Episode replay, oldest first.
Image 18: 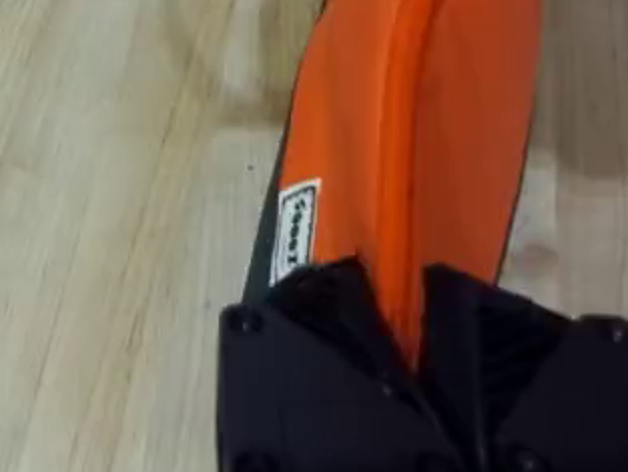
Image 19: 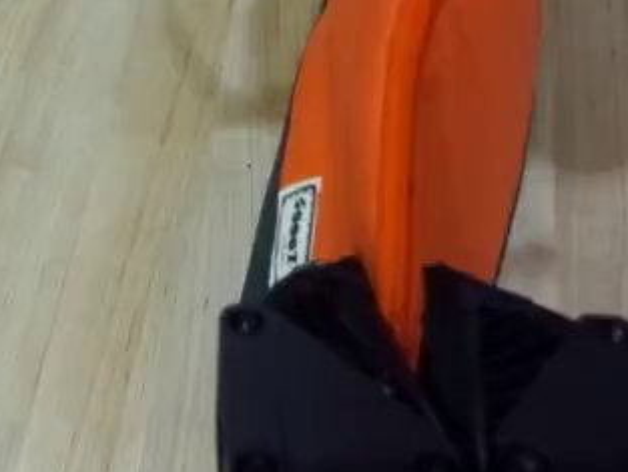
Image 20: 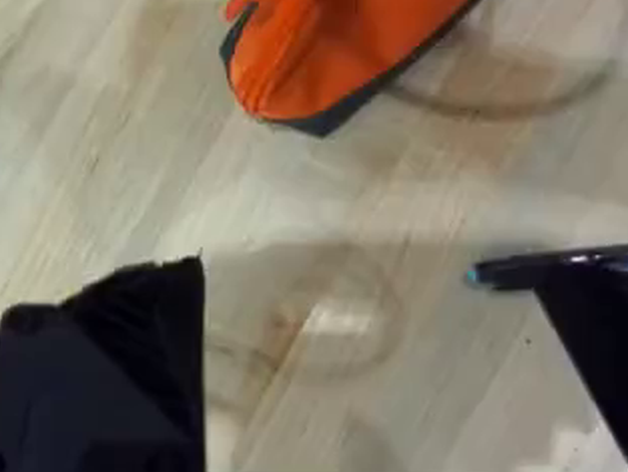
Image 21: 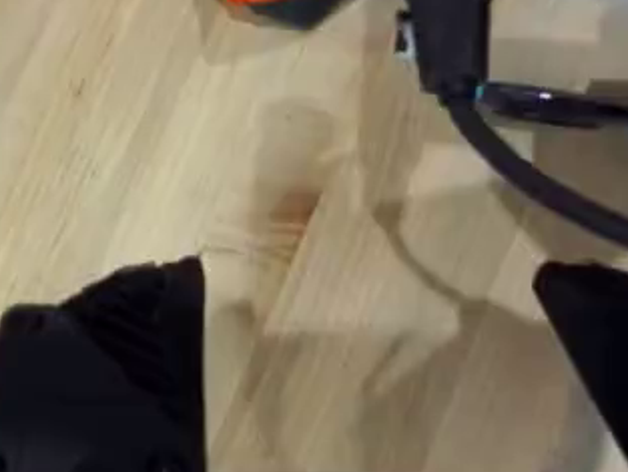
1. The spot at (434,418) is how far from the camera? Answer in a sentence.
It's about 35.0 centimeters away.
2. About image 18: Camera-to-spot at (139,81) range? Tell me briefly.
Roughly 32.0 centimeters from the viewpoint.
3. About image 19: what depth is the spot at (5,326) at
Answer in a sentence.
It's about 27.1 centimeters away.
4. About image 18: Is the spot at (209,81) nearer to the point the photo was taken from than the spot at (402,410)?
No.
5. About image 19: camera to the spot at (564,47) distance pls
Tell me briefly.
Maybe 32.1 centimeters.
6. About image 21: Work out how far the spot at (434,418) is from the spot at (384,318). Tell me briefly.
Around 5.0 centimeters.
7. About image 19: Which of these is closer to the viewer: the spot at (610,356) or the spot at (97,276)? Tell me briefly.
The spot at (610,356), I think.
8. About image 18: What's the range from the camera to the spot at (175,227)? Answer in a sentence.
Its depth is about 28.9 centimeters.
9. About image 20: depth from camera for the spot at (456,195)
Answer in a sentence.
I'd estimate 38.7 centimeters.
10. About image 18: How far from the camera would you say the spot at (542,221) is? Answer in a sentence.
It's roughly 28.8 centimeters from the lens.
